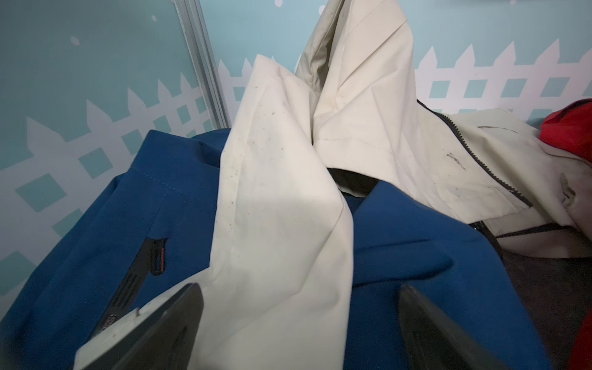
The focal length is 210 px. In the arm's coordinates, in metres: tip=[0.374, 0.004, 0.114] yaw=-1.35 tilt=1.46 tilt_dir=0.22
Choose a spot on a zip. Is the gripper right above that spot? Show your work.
Zip: pixel (445, 118)
Spot straight below the gripper: (298, 296)
Offset right in the picture ~ 0.194 m
Offset up in the picture ~ 0.218 m
Picture right, in the arm's axes = (cos(yaw), sin(yaw)) = (cos(-1.35), sin(-1.35)) = (0.219, -0.976)
Picture up, in the arm's axes = (-sin(yaw), cos(yaw)) = (0.976, 0.219)
Move = offset right * picture right + offset up * picture up = 0.194 * (0.219, -0.976) + 0.218 * (0.976, 0.219) = (0.255, -0.142) m
Target = tip + move = (0.374, 0.004) + (0.255, -0.142) = (0.629, -0.138) m
Distance to move = sqrt(0.255**2 + (-0.142)**2) = 0.292 m
Lined up (within 0.02 m)? 0.292 >= 0.02, so no
